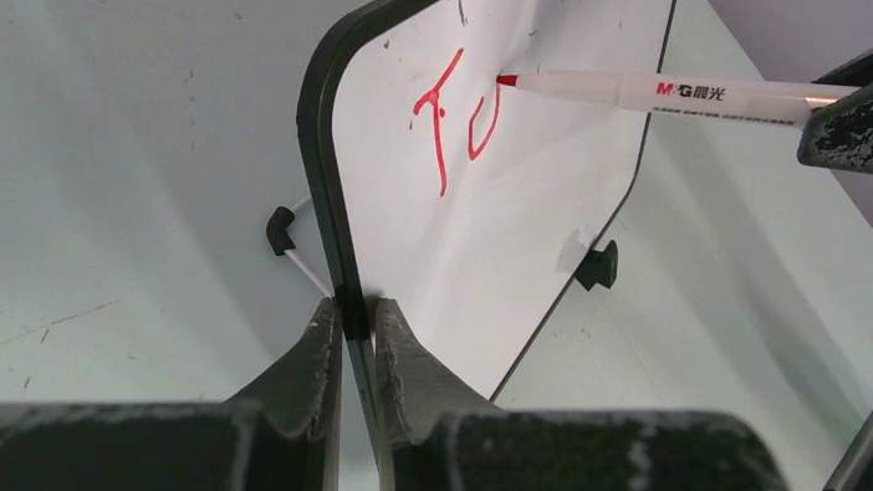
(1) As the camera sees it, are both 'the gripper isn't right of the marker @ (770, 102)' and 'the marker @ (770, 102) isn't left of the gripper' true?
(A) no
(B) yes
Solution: B
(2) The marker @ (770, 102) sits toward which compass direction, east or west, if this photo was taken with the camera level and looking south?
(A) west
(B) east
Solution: A
